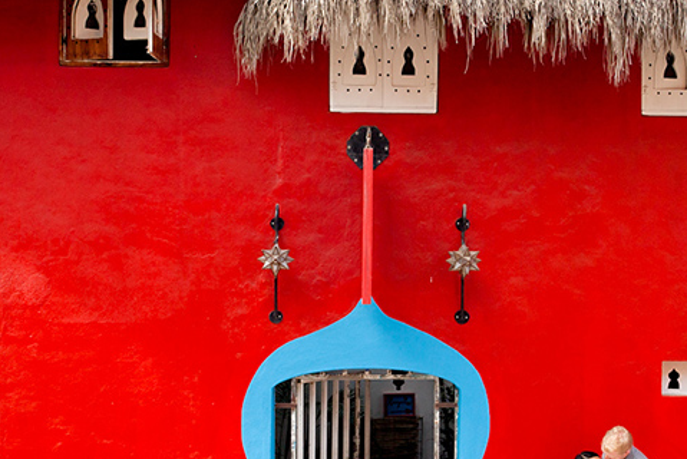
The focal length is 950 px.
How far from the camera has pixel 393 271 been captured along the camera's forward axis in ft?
20.8

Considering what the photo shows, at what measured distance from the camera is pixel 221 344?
6275 mm

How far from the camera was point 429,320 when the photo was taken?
6306 mm

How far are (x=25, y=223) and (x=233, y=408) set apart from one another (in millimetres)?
1830

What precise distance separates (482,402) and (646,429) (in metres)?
1.11

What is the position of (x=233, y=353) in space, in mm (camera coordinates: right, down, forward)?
(-732, 824, 6274)

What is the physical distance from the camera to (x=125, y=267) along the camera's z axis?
6300 millimetres

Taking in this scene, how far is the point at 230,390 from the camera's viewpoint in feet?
20.5

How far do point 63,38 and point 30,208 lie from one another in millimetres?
1148

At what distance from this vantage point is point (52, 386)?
20.4 feet

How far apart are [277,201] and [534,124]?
1.79m

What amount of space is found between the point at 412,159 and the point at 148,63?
186cm

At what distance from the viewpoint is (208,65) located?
6.41m

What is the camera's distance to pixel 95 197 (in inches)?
249

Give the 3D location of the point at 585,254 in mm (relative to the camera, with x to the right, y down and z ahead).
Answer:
(1620, 170, 6342)

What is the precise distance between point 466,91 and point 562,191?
3.04ft

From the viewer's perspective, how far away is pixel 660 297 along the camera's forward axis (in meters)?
6.31

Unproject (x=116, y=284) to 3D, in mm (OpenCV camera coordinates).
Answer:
(-1496, 368, 6289)
